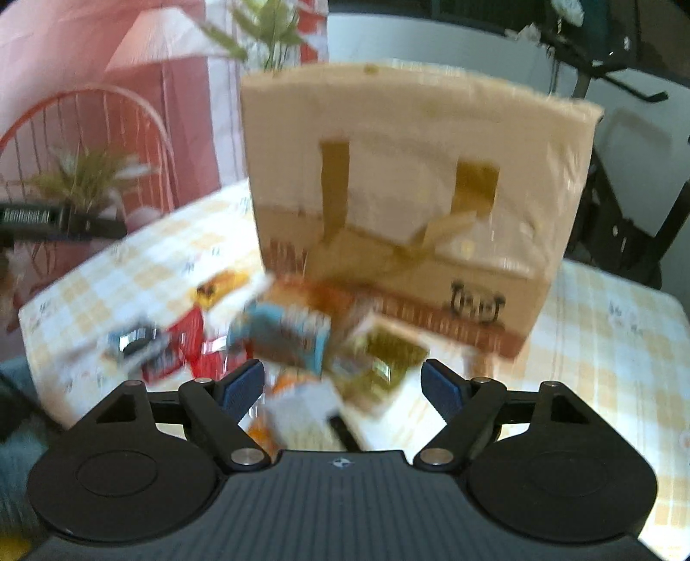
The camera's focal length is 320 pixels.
Find which of the blue box at <284, 336> and pixel <419, 337> lies farther from the camera. Answer in JSON. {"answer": "pixel <419, 337>"}
Next: pixel <393, 379> or pixel <588, 203>, which is closer to the camera? Answer in JSON. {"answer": "pixel <393, 379>"}
How far away does pixel <229, 227> sit from the point where this was shot, in cm? Answer in JSON. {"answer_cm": 48.4}
Please tell me the depth of pixel <497, 297> as seen from the camera. Use cm. Answer in JSON. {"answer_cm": 22.8}
what depth is pixel <430, 61> at
Use cm. Answer in JSON. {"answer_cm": 102.3}
Please give distance of pixel <497, 297> from the blue box at <284, 336>. Use cm. Answer in JSON. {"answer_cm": 16.6}
What distance separates pixel <114, 336> from the camera, in cm? Answer in JSON. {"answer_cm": 25.0}
